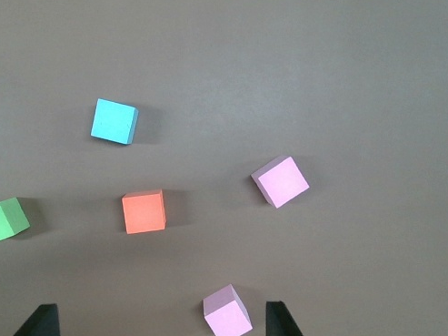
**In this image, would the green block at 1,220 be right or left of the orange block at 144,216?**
left

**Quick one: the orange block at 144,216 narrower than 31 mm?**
Nope

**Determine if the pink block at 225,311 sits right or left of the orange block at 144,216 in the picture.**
right

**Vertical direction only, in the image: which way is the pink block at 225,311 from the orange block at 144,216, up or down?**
down

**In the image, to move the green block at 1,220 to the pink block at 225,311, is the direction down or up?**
down

